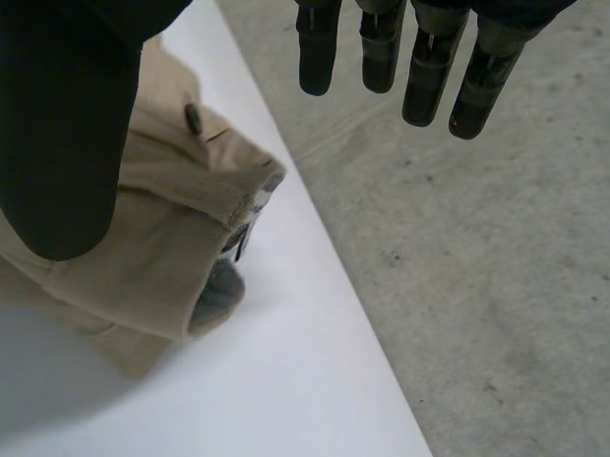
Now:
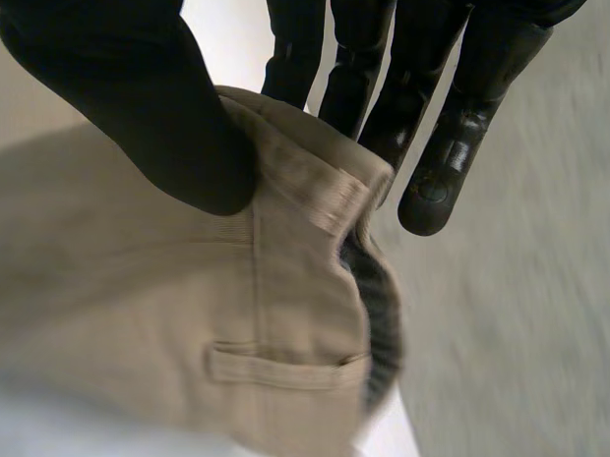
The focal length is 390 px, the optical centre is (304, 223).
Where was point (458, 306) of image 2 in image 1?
[486, 329]
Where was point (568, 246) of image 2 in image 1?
[604, 238]
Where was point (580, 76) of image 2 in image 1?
[579, 48]
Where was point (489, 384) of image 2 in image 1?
[542, 424]
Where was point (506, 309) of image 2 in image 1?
[544, 324]
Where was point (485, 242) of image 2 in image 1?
[505, 247]
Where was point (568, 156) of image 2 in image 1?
[583, 136]
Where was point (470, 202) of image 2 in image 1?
[479, 204]
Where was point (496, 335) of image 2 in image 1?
[538, 359]
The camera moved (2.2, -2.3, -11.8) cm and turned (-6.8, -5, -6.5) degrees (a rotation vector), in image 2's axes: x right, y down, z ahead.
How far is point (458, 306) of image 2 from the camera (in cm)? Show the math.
In image 1: (486, 329)
Lens distortion: small
With the camera's turn undone = (486, 329) rotated by (6.8, 5, 6.5) degrees = (512, 306)
Shift in x = 512 - 458 = 54 px
Pixels from centre = 512 - 304 = 208 px
Depth = (focal length · move right - pixels from centre · move ahead) / shift = (390 · 2.2 - 208 · (-11.8)) / 54 = (858 - (-2454.4)) / 54 = 3312.4 / 54 = 61.3 cm
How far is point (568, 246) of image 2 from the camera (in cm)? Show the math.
In image 1: (604, 238)
Lens distortion: small
With the camera's turn undone = (604, 238) rotated by (6.8, 5, 6.5) degrees = (660, 230)
Shift in x = 660 - 568 = 92 px
Pixels from centre = 660 - 304 = 356 px
Depth = (focal length · move right - pixels from centre · move ahead) / shift = (390 · 2.2 - 356 · (-11.8)) / 92 = (858 - (-4200.8)) / 92 = 5058.8 / 92 = 55.0 cm
